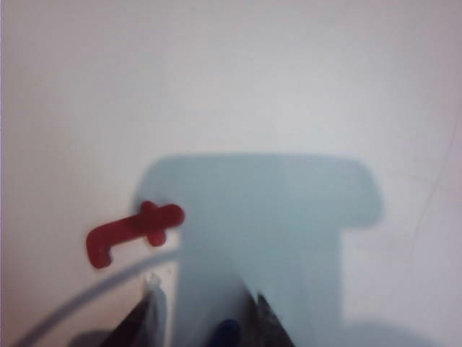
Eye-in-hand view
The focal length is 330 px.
Operator: Follow the gripper's pointing line: does it get within 1 centimetre of the dark red letter seen at (133, 231)? Answer in JSON.
Robot: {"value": false}
Operator: Along the approach direction, how far must the gripper still advance to reach the dark red letter seen at (133, 231)? (in cm) Answer in JSON.
Robot: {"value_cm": 1.7}
